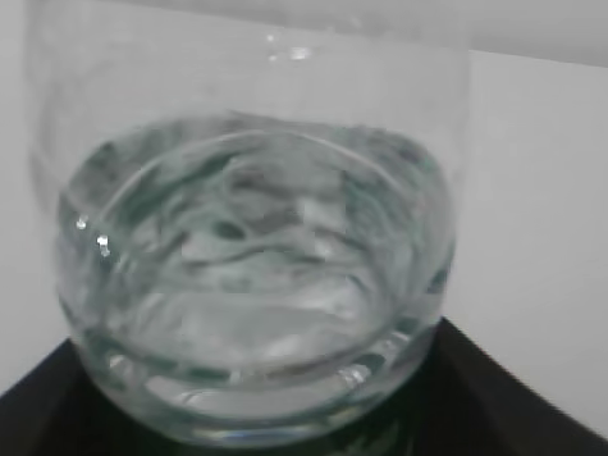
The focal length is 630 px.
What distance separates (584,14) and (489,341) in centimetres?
24.3

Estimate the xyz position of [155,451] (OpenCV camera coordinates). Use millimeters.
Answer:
(-18, 28, 78)

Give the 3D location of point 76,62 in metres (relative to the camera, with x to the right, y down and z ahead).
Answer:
(-0.130, -0.095, 0.352)

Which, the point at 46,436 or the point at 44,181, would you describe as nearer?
the point at 46,436

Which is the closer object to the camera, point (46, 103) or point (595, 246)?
point (595, 246)

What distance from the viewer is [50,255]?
8.71 inches

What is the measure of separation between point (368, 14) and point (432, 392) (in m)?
0.316

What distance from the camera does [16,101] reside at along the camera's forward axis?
31.6 cm

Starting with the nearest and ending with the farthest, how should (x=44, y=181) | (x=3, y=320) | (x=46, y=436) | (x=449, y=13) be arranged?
(x=46, y=436) → (x=3, y=320) → (x=44, y=181) → (x=449, y=13)

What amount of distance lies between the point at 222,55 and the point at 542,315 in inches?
9.18

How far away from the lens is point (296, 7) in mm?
392

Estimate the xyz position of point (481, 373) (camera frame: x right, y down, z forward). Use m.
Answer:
(0.026, 0.022, 0.097)

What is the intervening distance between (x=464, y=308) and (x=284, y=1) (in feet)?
0.856

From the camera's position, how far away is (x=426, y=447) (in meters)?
0.110

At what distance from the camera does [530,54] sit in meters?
0.377

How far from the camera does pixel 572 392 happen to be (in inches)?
7.03

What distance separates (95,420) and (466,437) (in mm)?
57

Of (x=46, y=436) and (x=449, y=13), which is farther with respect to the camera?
(x=449, y=13)

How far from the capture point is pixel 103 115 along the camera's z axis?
0.999 ft

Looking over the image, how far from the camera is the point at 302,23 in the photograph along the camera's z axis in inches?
15.28

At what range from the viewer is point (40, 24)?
1.291 feet

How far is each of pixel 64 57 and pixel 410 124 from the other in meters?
0.203

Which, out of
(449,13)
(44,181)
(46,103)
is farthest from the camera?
(449,13)
